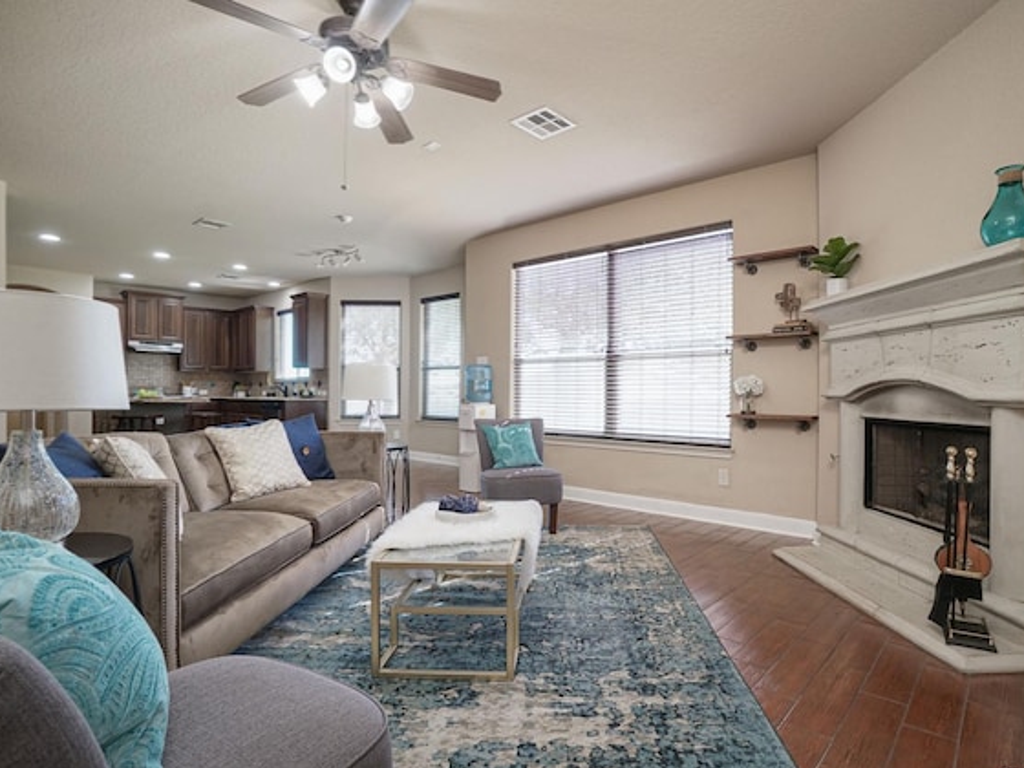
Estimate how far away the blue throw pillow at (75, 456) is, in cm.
195.5
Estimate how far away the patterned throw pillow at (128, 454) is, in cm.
207.0
